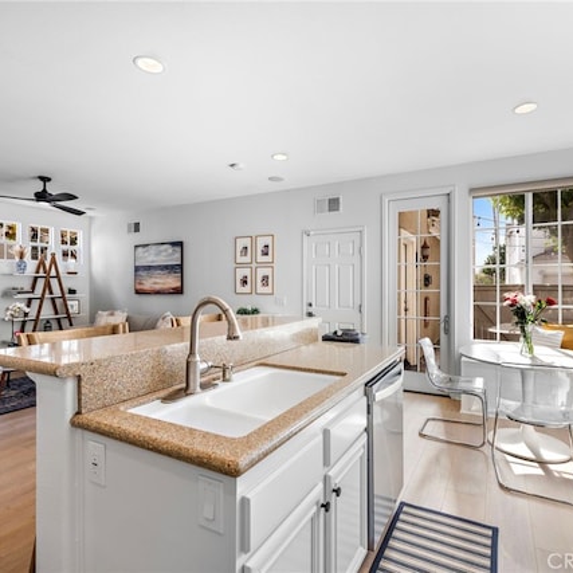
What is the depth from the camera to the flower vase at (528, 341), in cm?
286.9
